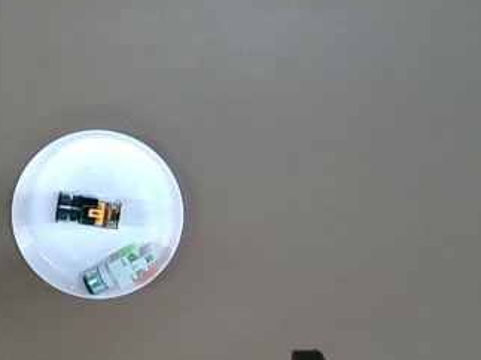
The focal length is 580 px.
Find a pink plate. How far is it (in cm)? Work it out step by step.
Position in the image: (45, 241)
Edge pixels: (13, 205), (182, 224)
Size in pixels = √((182 − 13)² + (224 − 205)²) = 170 px
Actual size ≈ 18.4 cm
Depth = focal length × actual size ÷ size in pixels = 580 × 18.4 ÷ 170 = 62.8 cm
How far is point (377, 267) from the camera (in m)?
0.655
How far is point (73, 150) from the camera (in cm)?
62.9
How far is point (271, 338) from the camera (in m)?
0.661
